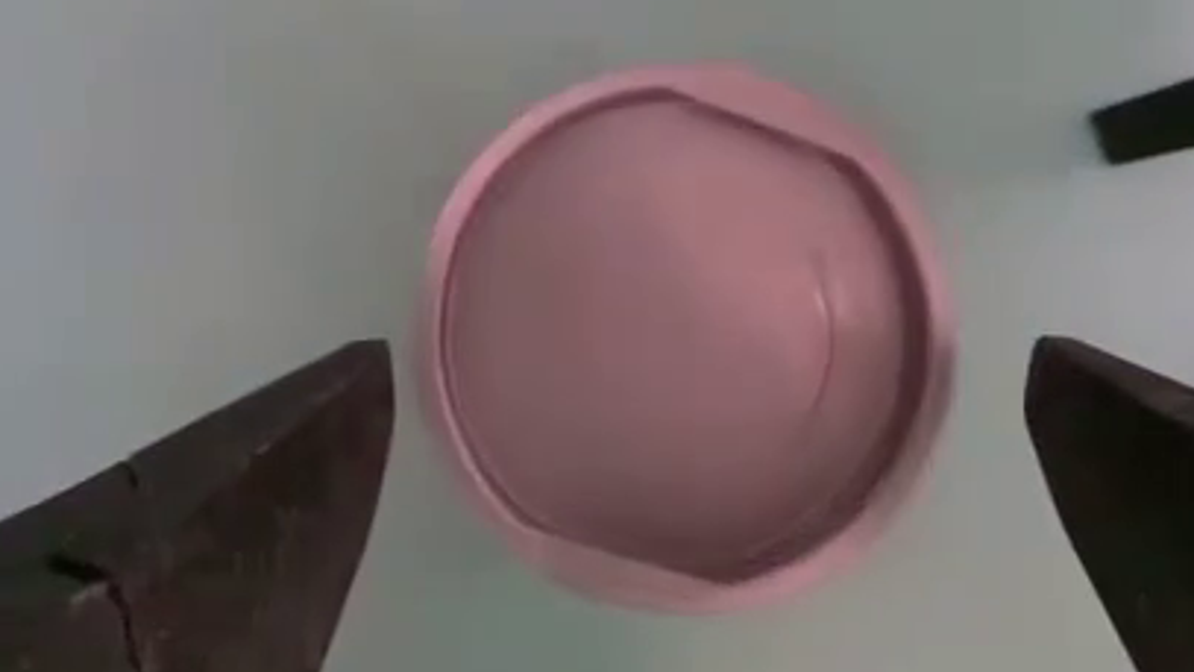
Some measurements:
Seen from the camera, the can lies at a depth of 117 mm.
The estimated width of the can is 64 mm.
